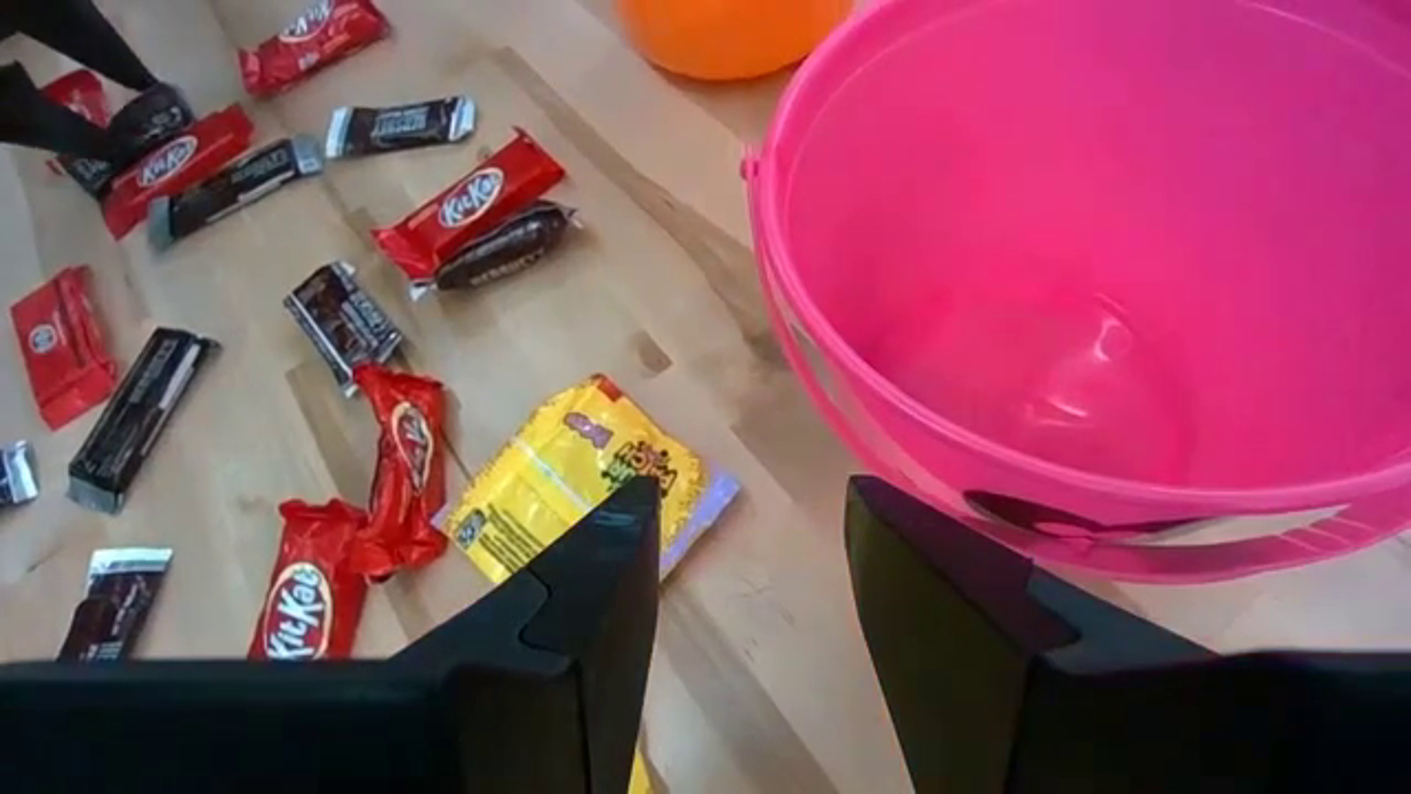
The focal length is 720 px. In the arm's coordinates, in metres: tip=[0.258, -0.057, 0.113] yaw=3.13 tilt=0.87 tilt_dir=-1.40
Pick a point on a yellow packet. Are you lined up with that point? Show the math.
Yellow packet: pixel (589, 442)
Going straight down, the gripper lands at: (825, 648)
Gap right in the image ~ -0.075 m
Gap up in the image ~ 0.068 m
Image right, in the arm's axes = (cos(yaw), sin(yaw)) = (cos(3.13), sin(3.13)) = (-1.000, 0.012)
Image up, in the arm's axes = (-sin(yaw), cos(yaw)) = (-0.012, -1.000)
Move = gap right * image right + gap up * image up = -0.075 * (-1.000, 0.012) + 0.068 * (-0.012, -1.000) = (0.074, -0.069) m
Target = tip + move = (0.258, -0.057) + (0.074, -0.069) = (0.332, -0.126) m
Length of the move = sqrt(0.074**2 + (-0.069)**2) = 0.101 m
Lined up (within 0.02 m)? 0.101 >= 0.02, so no
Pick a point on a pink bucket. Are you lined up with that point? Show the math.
Pink bucket: pixel (1081, 186)
Going straight down, the gripper lands at: (825, 648)
Gap right in the image ~ 0.091 m
Gap up in the image ~ 0.123 m
Image right, in the arm's axes = (cos(yaw), sin(yaw)) = (cos(3.13), sin(3.13)) = (-1.000, 0.012)
Image up, in the arm's axes = (-sin(yaw), cos(yaw)) = (-0.012, -1.000)
Move = gap right * image right + gap up * image up = 0.091 * (-1.000, 0.012) + 0.123 * (-0.012, -1.000) = (-0.092, -0.122) m
Target = tip + move = (0.258, -0.057) + (-0.092, -0.122) = (0.166, -0.179) m
Length of the move = sqrt((-0.092)**2 + (-0.122)**2) = 0.153 m
Lined up (within 0.02 m)? 0.153 >= 0.02, so no
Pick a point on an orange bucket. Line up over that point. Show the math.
Orange bucket: pixel (713, 40)
Going straight down, the gripper lands at: (825, 648)
Gap right in the image ~ -0.027 m
Gap up in the image ~ 0.245 m
Image right, in the arm's axes = (cos(yaw), sin(yaw)) = (cos(3.13), sin(3.13)) = (-1.000, 0.012)
Image up, in the arm's axes = (-sin(yaw), cos(yaw)) = (-0.012, -1.000)
Move = gap right * image right + gap up * image up = -0.027 * (-1.000, 0.012) + 0.245 * (-0.012, -1.000) = (0.024, -0.245) m
Target = tip + move = (0.258, -0.057) + (0.024, -0.245) = (0.282, -0.302) m
Length of the move = sqrt(0.024**2 + (-0.245)**2) = 0.246 m
Already lined up (within 0.02 m)? 0.246 >= 0.02, so no
